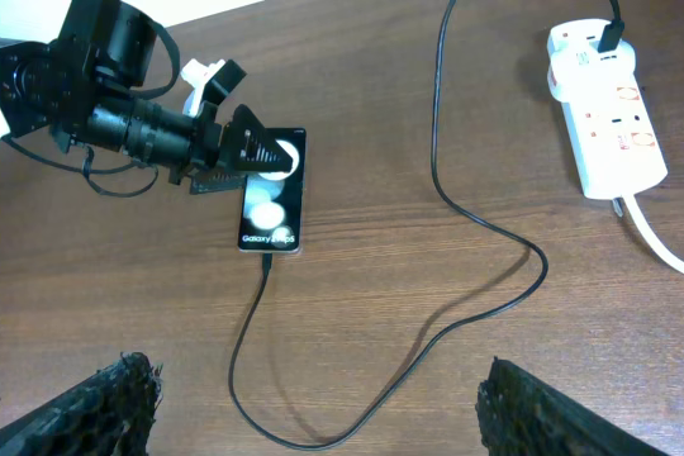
If every pixel's y is replaced by the image height minus y, which side of the white elongated power strip at pixel <592, 75> does the phone at pixel <272, 190> land on, right or left?

left

For an arm entering from the left edge of the camera's view, which of the phone at pixel <272, 190> or the white elongated power strip at pixel <592, 75> is first in line?

the phone

